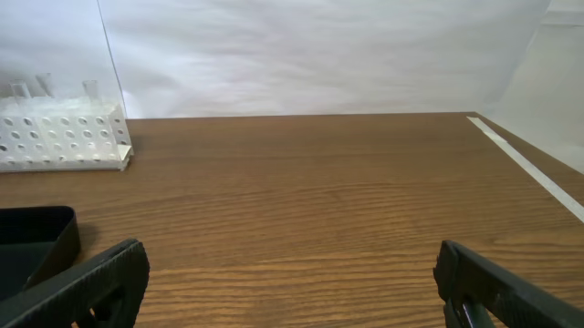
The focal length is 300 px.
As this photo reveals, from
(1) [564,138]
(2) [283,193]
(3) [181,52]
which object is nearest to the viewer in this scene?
(2) [283,193]

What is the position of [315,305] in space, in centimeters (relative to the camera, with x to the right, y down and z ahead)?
(2.1, 12.5, 26.8)

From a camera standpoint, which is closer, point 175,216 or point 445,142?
point 175,216

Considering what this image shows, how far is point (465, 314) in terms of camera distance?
81 millimetres

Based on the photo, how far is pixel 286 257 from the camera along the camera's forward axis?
1.025 feet

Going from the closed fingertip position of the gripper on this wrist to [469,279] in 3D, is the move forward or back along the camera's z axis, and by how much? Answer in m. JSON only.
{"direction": "back", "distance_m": 0.022}

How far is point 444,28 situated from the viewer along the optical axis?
58.4 cm

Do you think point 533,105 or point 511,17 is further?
point 533,105

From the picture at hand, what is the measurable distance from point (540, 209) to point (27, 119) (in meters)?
0.689

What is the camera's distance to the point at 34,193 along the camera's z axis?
381 mm

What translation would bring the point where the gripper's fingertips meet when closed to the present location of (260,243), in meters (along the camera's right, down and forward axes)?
(-0.035, 0.055, 0.230)

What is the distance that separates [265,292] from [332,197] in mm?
167

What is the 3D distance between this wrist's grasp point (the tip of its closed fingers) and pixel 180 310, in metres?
0.211

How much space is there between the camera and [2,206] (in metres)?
0.359

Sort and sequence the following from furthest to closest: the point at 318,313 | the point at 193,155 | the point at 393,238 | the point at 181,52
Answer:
the point at 181,52, the point at 193,155, the point at 393,238, the point at 318,313

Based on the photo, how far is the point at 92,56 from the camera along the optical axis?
516 millimetres

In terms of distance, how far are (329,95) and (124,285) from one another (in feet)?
1.919

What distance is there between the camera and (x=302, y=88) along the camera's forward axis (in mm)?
607

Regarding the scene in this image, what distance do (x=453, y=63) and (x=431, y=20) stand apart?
112 millimetres

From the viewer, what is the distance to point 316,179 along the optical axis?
43.6cm

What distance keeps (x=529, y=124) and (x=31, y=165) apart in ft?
3.206

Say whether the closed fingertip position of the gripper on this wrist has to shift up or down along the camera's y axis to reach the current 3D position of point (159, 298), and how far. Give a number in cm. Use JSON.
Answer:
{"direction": "down", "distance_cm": 8.9}

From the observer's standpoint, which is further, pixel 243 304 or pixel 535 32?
pixel 535 32

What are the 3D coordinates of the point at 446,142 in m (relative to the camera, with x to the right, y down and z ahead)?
(0.289, -0.046, 0.555)

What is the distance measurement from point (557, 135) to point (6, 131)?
103.3cm

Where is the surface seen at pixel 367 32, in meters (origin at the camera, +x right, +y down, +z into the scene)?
(0.143, -0.257, 0.565)

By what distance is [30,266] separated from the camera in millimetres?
287
